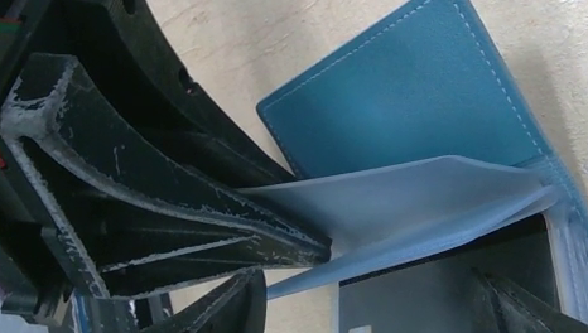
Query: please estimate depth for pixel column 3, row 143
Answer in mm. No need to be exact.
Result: 129
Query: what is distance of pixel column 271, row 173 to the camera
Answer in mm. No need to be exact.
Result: 199
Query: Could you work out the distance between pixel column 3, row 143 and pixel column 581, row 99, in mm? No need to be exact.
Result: 156
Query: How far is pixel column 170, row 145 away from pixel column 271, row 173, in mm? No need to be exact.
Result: 35
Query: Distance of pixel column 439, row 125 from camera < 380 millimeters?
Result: yes
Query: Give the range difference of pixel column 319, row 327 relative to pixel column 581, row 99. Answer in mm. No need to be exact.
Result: 78
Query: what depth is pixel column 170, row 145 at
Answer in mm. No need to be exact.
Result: 188
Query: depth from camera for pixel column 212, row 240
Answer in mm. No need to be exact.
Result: 180
